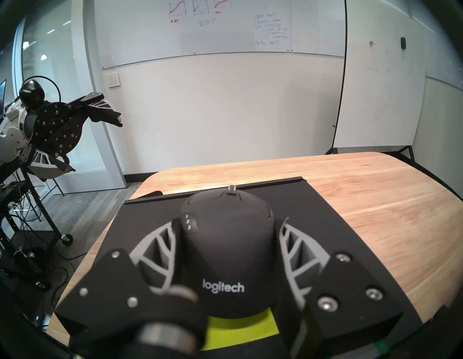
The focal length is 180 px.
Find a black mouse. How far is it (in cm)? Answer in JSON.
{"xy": [227, 225], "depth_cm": 9.4}
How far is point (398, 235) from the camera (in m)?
0.288
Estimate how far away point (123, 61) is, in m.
1.405
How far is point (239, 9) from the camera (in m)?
1.290
